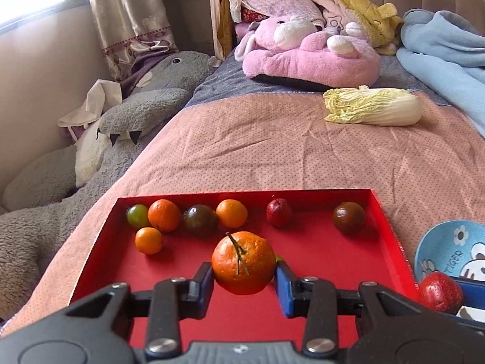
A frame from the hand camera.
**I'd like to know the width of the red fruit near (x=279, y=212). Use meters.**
Probably around 0.031 m.

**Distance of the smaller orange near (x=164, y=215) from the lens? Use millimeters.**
Approximately 302 mm.

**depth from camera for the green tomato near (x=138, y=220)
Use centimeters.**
Estimated at 31.2 cm.

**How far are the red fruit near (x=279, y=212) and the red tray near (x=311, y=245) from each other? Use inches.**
I'd say 2.1 in.

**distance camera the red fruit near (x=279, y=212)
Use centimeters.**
Somewhere near 30.3 cm.

